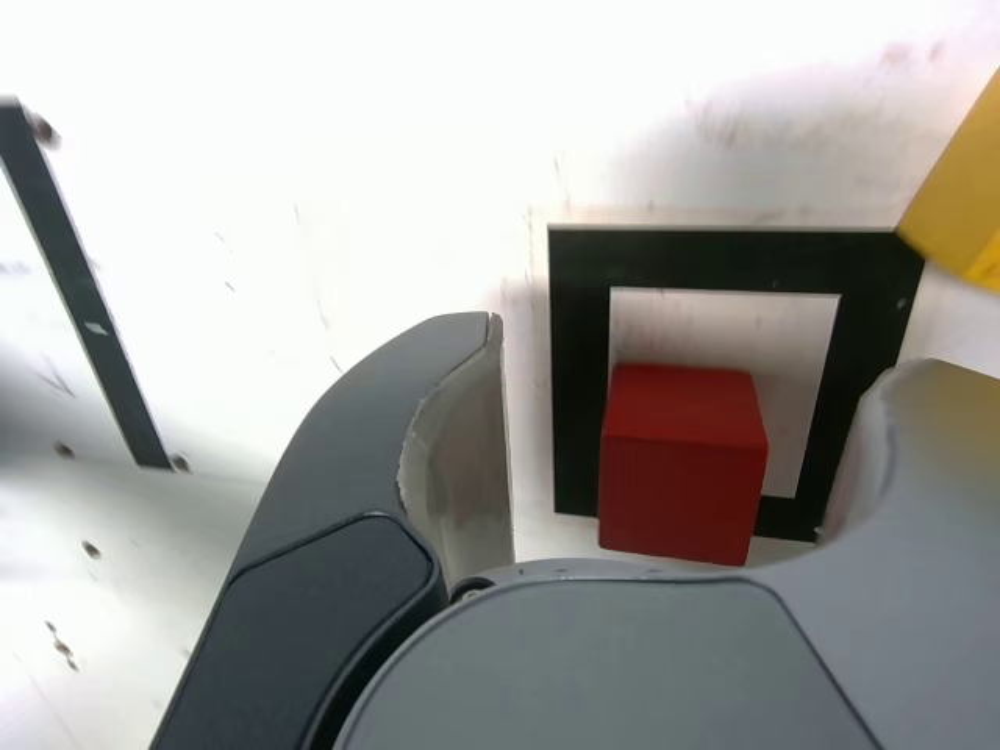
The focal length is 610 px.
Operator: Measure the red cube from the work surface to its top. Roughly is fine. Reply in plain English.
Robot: In this pose, the height of the red cube is 4 centimeters.
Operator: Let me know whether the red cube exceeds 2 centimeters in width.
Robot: Yep.
